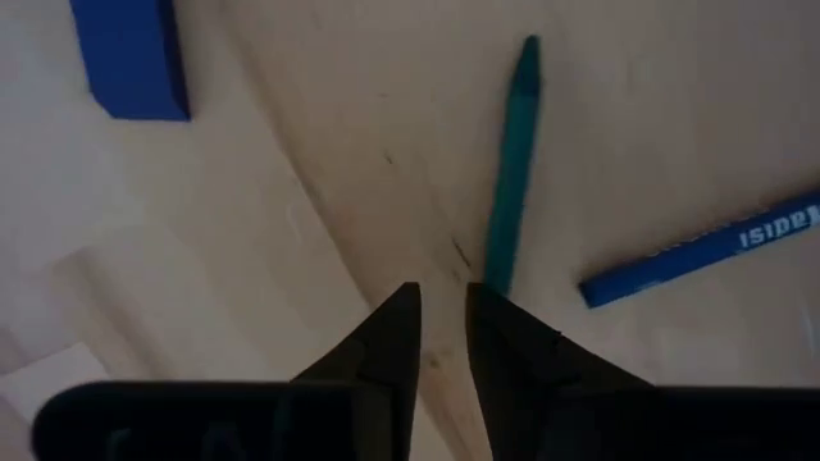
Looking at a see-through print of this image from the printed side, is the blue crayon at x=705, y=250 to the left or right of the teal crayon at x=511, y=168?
right
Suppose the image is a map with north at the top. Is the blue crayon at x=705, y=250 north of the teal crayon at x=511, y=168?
no
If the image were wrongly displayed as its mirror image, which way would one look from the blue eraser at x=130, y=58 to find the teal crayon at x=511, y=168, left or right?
left
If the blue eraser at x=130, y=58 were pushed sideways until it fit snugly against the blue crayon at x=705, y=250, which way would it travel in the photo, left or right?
right
